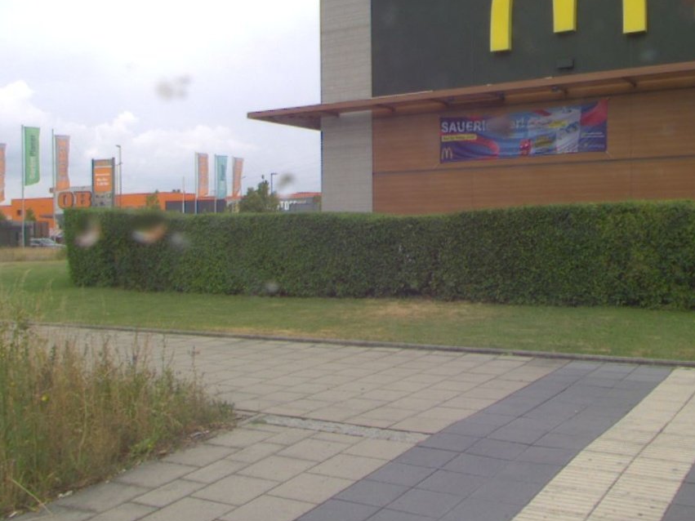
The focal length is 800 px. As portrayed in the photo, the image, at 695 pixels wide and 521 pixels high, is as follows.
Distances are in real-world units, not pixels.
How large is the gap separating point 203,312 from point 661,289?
6.47 meters

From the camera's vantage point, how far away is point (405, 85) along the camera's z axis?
19369 millimetres

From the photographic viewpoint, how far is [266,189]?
54907 millimetres

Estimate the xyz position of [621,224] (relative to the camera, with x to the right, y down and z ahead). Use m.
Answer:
(3.65, -0.46, 10.55)

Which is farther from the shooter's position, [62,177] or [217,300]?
[62,177]

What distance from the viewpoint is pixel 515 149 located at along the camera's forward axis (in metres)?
17.8

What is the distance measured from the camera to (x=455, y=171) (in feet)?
61.3

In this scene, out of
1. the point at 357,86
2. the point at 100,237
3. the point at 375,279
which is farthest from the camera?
the point at 357,86

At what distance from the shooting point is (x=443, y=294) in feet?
40.4

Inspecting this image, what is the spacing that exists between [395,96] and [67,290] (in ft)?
28.6

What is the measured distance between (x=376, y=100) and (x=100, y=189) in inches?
1973

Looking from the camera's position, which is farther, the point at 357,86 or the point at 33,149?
the point at 33,149

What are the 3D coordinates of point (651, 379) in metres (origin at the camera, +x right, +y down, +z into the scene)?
(2.46, 0.92, 6.43)

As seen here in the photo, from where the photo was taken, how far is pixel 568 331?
29.0 feet

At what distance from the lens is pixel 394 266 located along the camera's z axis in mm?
12755

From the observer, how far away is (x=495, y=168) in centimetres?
1810

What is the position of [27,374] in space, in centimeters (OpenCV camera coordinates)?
(-166, 57, 422)

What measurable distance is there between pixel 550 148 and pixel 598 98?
139 centimetres

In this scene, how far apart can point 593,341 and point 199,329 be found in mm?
4735

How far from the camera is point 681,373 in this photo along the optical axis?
655 cm

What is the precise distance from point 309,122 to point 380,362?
15.0 m

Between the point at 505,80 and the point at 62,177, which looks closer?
the point at 505,80

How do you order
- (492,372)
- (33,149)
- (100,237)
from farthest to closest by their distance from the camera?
(33,149)
(100,237)
(492,372)
